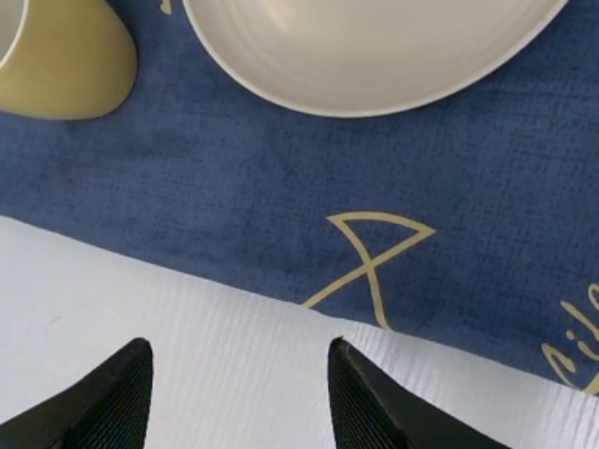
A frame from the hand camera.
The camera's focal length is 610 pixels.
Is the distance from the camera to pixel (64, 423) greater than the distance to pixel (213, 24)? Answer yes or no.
no
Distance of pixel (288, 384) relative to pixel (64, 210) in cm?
16.3 cm
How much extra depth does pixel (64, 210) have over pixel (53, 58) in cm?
6.8 cm
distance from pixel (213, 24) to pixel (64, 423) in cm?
26.1 cm
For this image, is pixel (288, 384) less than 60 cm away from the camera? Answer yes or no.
yes
